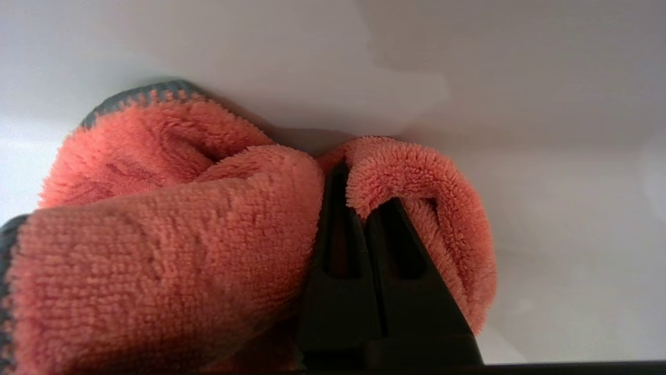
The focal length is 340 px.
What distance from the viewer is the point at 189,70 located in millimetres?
106

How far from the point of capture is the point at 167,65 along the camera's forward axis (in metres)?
0.105
